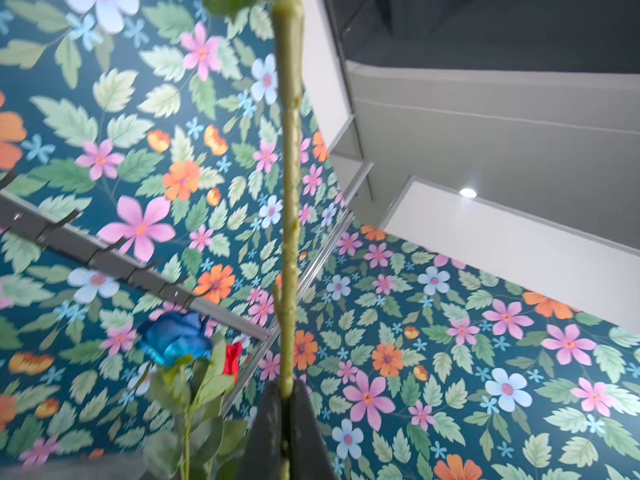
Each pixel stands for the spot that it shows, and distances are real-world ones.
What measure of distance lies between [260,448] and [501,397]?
2.814 ft

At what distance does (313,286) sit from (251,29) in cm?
75.0

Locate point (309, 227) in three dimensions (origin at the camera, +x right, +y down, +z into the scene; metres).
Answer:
(-0.043, -0.039, 0.923)

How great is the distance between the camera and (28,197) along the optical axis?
1.109 feet

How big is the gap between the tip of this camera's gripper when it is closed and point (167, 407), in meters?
0.208

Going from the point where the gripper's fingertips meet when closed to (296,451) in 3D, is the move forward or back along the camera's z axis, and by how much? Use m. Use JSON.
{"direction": "back", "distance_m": 0.030}

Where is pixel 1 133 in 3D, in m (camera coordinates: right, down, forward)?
(-0.412, -0.129, 0.297)

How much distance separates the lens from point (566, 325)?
0.745 metres

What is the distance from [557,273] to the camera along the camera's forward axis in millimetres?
875

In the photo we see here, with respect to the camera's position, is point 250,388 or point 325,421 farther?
point 250,388

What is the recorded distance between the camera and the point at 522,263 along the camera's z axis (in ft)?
2.975

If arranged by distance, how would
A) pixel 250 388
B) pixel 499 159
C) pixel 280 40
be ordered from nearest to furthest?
pixel 280 40 → pixel 250 388 → pixel 499 159

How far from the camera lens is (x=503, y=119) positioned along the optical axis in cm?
165.4

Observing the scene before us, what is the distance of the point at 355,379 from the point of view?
0.826 meters

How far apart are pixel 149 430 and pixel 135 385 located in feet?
0.580

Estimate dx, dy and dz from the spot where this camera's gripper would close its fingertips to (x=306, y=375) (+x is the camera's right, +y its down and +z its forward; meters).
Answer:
(-0.037, 0.363, 0.780)

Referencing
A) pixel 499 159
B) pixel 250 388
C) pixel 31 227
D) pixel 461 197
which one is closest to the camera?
pixel 31 227

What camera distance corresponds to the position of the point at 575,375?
0.698 m

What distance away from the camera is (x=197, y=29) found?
43.2 cm

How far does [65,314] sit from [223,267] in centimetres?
32.8

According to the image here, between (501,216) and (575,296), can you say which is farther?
(501,216)

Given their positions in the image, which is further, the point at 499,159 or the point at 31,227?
the point at 499,159

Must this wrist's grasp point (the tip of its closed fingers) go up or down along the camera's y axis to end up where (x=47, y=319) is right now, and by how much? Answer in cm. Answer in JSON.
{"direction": "down", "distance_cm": 7.8}

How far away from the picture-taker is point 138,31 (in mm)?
372

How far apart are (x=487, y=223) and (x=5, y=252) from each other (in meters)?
1.222

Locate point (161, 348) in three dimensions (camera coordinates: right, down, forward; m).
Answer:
(-0.144, 0.092, 0.226)

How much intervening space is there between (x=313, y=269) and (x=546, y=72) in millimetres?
1493
